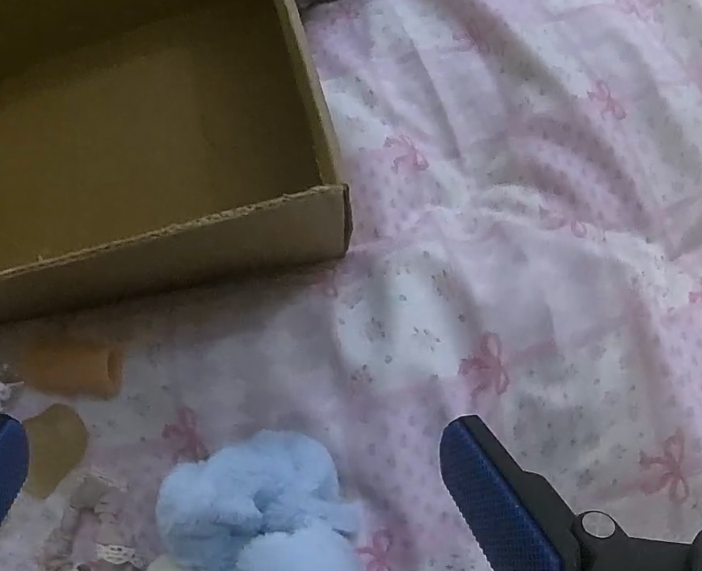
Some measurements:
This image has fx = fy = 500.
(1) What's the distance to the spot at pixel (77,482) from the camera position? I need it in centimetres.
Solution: 18.6 centimetres, roughly.
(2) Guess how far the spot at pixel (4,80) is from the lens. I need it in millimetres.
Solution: Approximately 254 millimetres.
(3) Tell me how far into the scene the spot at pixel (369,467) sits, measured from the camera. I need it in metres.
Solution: About 0.176 metres.
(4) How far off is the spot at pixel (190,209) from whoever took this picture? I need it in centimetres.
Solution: Looks like 23.4 centimetres.
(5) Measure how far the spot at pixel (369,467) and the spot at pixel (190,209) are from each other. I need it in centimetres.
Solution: 14.8 centimetres or so.
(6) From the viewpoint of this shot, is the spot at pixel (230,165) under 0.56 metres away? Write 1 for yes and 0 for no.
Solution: 1
